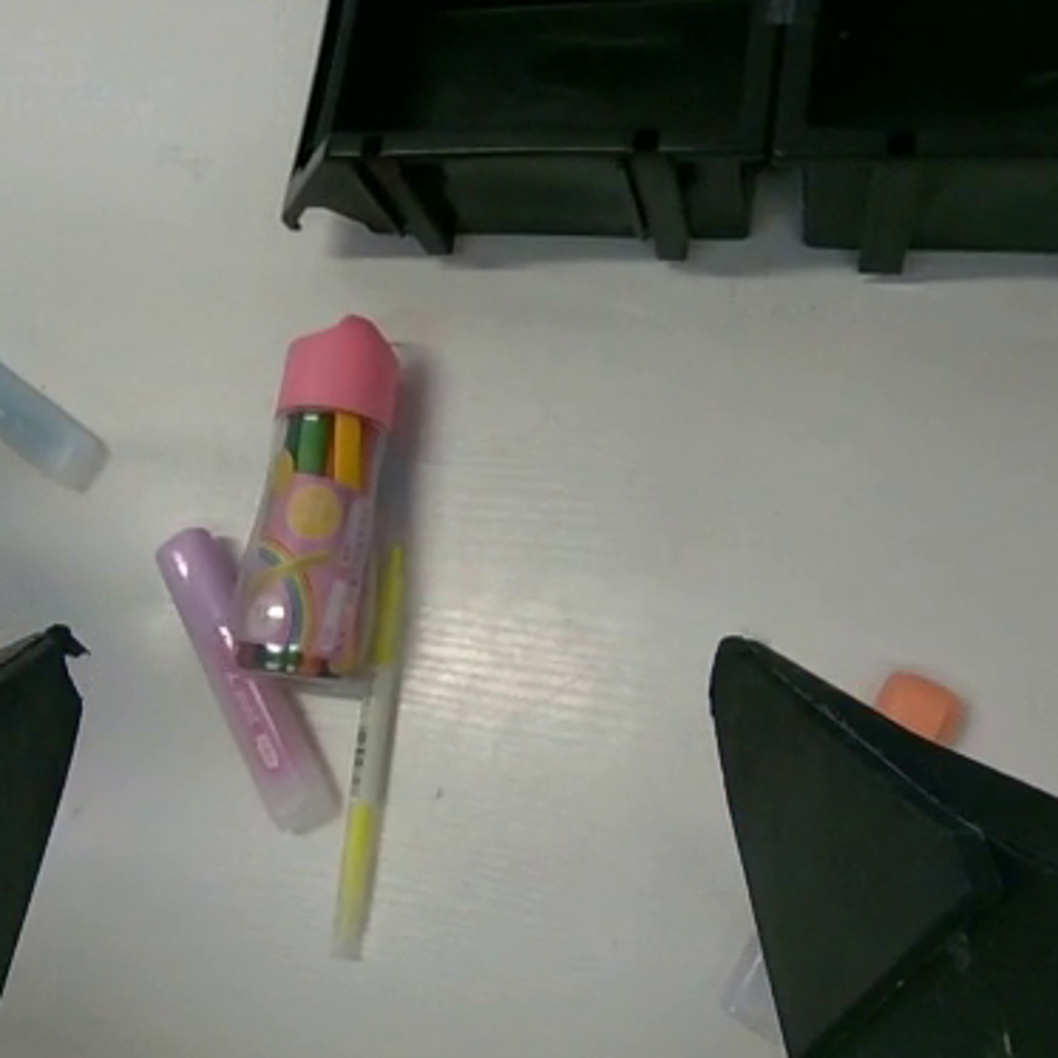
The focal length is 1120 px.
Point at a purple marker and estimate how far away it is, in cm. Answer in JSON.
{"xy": [197, 568], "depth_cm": 41.4}
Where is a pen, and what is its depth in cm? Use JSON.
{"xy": [381, 710], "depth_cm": 39.1}
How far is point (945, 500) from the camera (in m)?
0.356
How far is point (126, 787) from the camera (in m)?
0.423
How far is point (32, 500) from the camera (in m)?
0.464
